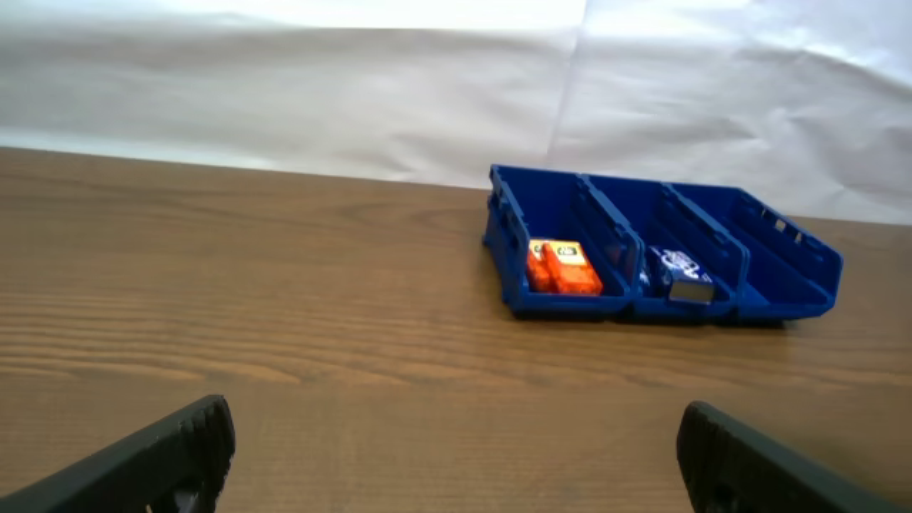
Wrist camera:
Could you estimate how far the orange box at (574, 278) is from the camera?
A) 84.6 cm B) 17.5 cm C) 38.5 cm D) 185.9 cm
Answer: C)
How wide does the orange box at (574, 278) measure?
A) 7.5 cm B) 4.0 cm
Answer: B)
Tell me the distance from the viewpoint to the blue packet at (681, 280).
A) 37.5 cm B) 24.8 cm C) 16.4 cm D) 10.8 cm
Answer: A)
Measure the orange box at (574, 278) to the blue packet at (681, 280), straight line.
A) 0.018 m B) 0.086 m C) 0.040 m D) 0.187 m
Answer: B)
